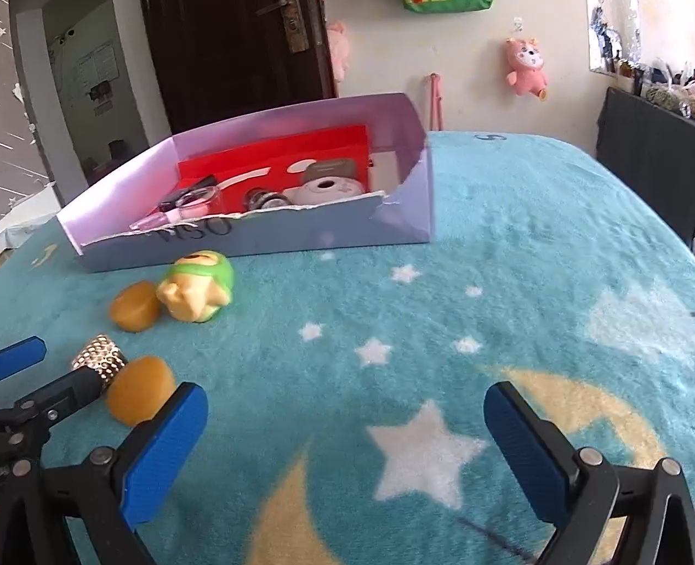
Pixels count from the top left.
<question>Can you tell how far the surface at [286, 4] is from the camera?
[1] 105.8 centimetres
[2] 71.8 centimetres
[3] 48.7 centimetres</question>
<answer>2</answer>
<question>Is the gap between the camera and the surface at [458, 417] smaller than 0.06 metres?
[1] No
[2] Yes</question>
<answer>1</answer>
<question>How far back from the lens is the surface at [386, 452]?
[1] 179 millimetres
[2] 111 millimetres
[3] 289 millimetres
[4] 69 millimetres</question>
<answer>2</answer>
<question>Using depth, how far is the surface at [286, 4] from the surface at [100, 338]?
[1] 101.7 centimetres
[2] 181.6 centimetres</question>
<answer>1</answer>
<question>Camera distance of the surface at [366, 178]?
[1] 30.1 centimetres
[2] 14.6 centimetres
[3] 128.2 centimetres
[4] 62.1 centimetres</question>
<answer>1</answer>
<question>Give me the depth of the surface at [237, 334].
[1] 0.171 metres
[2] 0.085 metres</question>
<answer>1</answer>
